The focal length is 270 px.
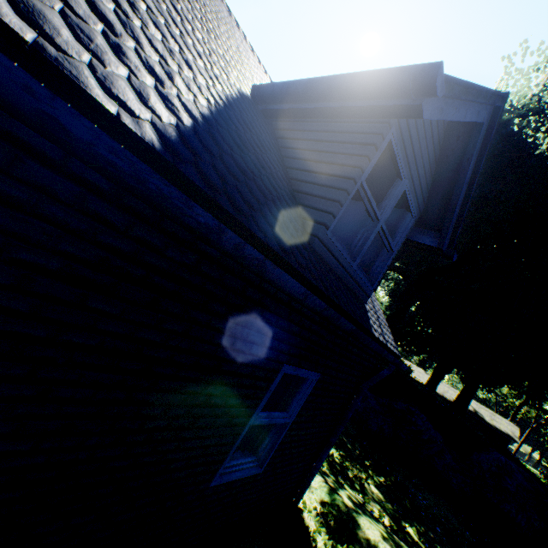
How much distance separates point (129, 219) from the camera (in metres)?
1.50

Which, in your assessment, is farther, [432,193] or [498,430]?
[498,430]

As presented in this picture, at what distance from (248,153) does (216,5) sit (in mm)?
4294

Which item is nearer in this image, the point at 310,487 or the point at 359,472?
the point at 310,487

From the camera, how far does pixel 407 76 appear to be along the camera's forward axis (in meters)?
2.30

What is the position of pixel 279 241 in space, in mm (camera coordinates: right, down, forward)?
(44, -251, 2145)

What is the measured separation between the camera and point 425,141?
3.86 meters

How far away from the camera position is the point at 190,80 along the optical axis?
200 centimetres

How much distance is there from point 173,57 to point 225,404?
9.57ft

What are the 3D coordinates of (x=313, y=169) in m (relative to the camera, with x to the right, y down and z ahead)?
(0.50, -1.33, 3.47)

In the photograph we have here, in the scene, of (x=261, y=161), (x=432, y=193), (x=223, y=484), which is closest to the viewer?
(x=261, y=161)

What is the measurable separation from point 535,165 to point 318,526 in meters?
23.7

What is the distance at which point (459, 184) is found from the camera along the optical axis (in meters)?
4.06

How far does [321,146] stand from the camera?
3559mm

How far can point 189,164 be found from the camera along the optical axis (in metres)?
1.43

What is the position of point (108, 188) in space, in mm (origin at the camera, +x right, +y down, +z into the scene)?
(-836, -430, 1382)

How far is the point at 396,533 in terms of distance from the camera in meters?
6.14

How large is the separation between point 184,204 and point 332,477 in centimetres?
799

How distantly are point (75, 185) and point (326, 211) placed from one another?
238 cm

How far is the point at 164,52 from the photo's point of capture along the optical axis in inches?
70.9

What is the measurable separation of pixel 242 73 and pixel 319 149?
1806 mm

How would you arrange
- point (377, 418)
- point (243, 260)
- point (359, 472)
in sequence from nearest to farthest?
1. point (243, 260)
2. point (359, 472)
3. point (377, 418)

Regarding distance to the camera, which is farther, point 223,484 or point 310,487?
point 310,487
